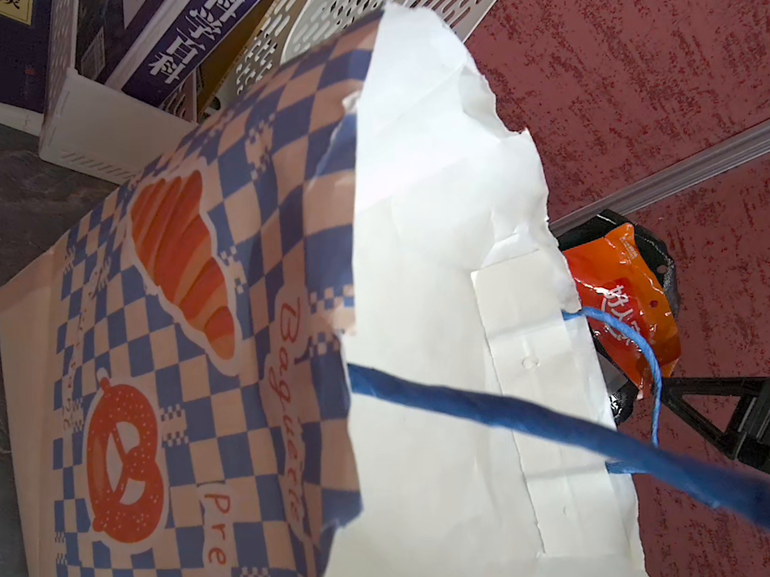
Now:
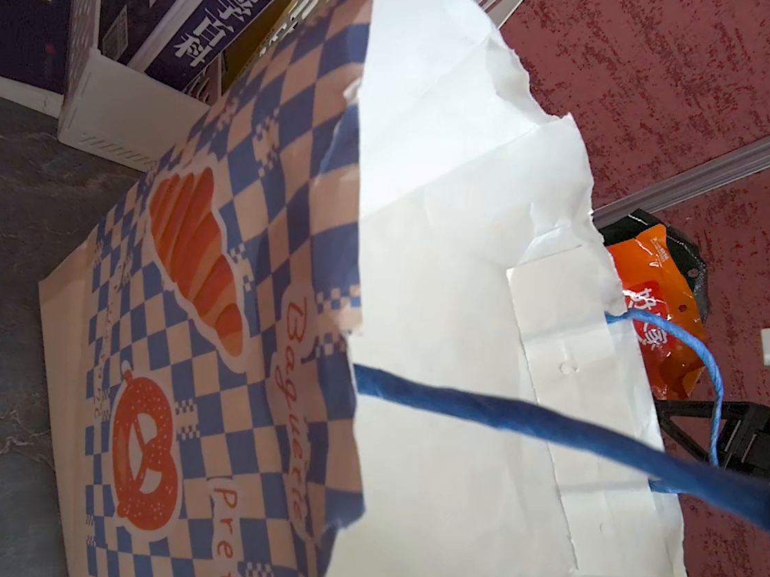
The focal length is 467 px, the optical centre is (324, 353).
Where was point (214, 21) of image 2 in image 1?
[185, 40]
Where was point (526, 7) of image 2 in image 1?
[492, 19]
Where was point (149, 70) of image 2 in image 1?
[125, 88]
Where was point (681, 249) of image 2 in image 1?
[650, 247]
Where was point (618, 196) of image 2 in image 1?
[593, 198]
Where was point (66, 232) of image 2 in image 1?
[48, 246]
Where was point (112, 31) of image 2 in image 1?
[89, 52]
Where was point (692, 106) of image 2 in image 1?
[657, 110]
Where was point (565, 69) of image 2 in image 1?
[534, 78]
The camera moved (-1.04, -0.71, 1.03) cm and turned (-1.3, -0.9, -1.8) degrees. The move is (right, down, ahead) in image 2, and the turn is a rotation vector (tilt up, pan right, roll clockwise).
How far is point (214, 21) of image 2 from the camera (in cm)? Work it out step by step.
Match in image 1: (185, 40)
Lens distortion: small, but non-square pixels can throw off triangulation
Depth ≈ 27.1 cm
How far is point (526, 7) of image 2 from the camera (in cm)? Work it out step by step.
Match in image 1: (492, 19)
Lens distortion: small, but non-square pixels can throw off triangulation
Depth ≈ 54.0 cm
